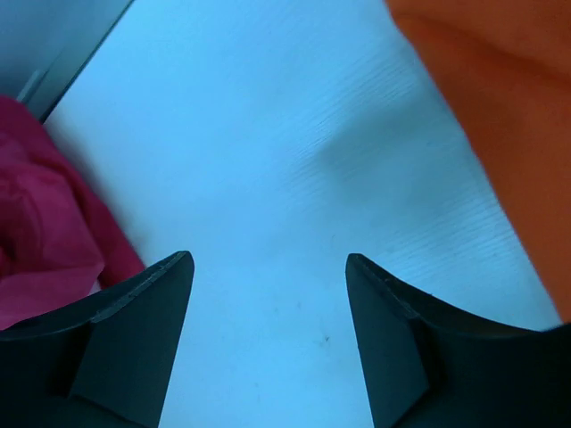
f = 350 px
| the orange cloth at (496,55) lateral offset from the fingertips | 4 inches right |
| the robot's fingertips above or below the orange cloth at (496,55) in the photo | below |
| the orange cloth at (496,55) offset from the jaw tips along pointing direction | 3 inches |
